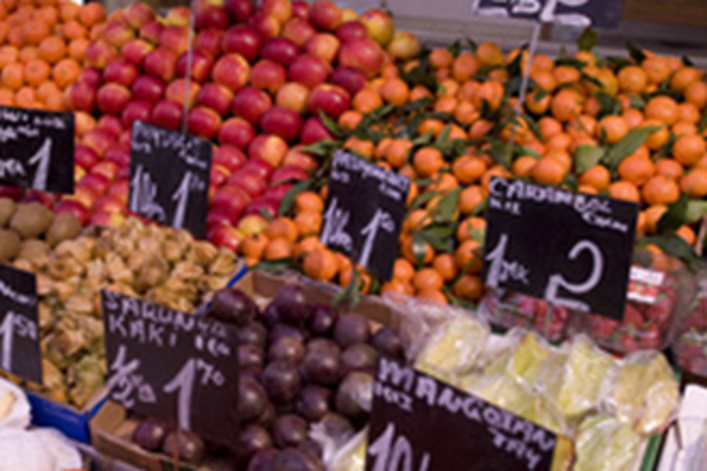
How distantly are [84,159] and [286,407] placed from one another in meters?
1.39

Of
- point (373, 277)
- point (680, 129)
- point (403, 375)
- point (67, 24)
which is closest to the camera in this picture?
point (403, 375)

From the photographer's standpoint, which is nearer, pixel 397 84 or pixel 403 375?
pixel 403 375

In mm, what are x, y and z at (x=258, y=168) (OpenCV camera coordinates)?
(-305, -214, 2742)

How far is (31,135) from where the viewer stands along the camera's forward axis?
2385mm

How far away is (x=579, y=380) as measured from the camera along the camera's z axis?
1.82 metres

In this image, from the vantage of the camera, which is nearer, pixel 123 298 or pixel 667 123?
pixel 123 298

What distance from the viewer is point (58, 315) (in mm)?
1963

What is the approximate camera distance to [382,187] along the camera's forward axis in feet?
6.59

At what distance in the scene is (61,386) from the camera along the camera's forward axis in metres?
1.85

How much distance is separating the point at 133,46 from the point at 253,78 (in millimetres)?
480

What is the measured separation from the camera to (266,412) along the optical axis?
1.71 meters

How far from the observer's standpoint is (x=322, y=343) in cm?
187

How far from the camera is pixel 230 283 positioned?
224 centimetres

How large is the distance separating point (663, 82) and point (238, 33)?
1.41 meters

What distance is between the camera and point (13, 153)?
2416mm

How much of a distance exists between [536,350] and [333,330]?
438 mm

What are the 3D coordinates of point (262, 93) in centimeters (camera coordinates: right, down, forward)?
(-32, -49, 297)

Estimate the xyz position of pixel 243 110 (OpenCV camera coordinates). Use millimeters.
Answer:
(-379, -428, 2946)

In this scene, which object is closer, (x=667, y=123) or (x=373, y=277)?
(x=373, y=277)

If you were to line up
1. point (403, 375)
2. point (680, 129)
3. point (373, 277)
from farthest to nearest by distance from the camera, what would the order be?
point (680, 129) → point (373, 277) → point (403, 375)

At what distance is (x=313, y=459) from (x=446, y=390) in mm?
385

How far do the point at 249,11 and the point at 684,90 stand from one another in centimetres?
149
